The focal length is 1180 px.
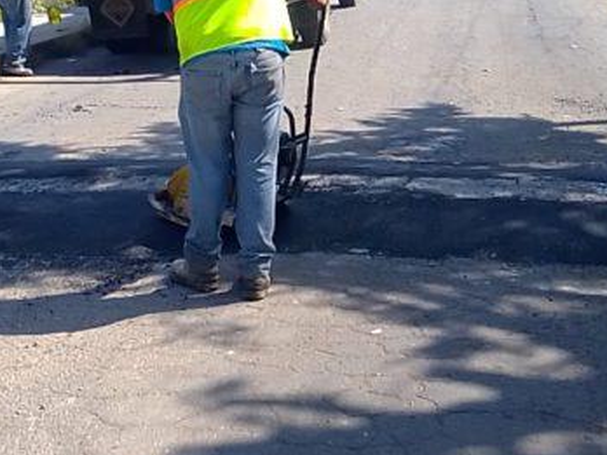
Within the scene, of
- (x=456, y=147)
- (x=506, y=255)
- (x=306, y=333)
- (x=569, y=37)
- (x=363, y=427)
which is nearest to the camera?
(x=363, y=427)

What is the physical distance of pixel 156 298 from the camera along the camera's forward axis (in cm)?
554

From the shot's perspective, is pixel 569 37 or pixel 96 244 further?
pixel 569 37

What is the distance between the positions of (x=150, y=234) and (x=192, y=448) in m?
2.59

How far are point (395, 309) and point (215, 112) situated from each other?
1198 millimetres

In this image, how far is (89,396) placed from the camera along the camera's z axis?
4493 millimetres

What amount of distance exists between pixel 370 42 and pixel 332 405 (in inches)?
417

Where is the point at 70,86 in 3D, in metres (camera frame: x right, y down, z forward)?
(-2.29, -1.39, 11.74)

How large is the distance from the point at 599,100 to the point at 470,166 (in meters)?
3.12

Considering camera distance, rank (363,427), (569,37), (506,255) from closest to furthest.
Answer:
(363,427) → (506,255) → (569,37)

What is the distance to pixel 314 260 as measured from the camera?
6.02 meters

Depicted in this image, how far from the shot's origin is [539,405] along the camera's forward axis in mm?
4311

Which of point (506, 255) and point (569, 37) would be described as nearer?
point (506, 255)

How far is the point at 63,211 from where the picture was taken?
6911mm

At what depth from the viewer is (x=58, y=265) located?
6.08 metres

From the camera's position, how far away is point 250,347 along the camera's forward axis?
4920mm

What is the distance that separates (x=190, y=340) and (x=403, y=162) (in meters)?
3.24

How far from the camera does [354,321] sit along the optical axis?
519 cm

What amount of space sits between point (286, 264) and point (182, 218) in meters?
0.78

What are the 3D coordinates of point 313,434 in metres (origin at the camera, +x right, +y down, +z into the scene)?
(0.03, 0.73, 4.10)

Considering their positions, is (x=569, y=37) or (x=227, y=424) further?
(x=569, y=37)

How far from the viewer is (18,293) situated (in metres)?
5.70

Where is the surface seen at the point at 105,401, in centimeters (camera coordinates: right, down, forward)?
(-75, 66, 444)
